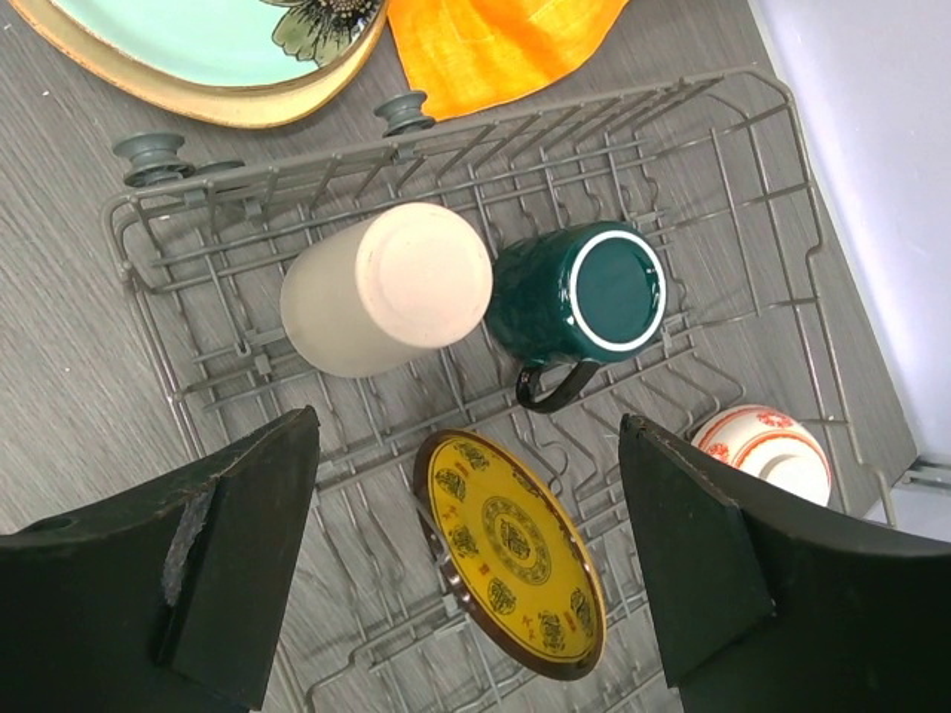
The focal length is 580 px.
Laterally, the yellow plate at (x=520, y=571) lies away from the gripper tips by 0.03 meters right.
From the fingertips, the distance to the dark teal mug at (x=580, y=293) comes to 0.19 meters.
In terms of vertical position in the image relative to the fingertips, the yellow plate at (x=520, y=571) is further down.
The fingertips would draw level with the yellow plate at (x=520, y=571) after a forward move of 0.04 meters.
